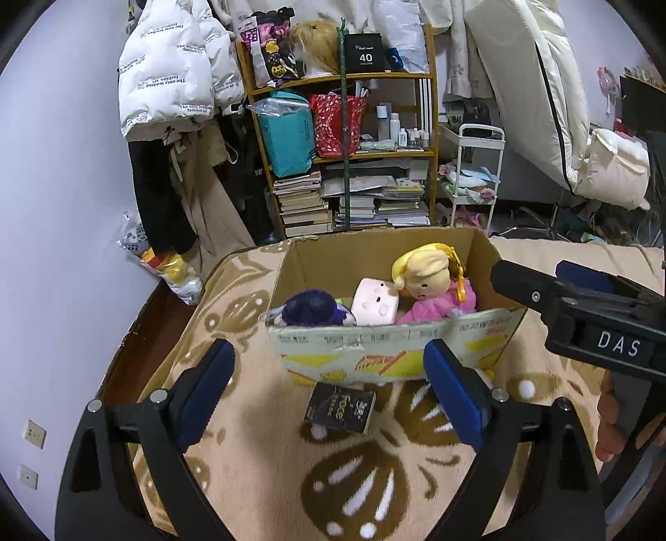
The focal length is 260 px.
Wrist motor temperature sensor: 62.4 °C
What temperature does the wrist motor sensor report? The wrist motor sensor reports 62.4 °C.
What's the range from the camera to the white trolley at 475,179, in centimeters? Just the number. 80.9
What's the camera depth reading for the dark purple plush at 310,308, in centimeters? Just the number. 19.5
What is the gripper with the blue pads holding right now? Nothing
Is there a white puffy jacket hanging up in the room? Yes, a white puffy jacket is hanging on the left side.
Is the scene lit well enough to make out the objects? Yes, the scene is bright enough to make out the objects clearly.
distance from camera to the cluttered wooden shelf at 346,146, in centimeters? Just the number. 81.0
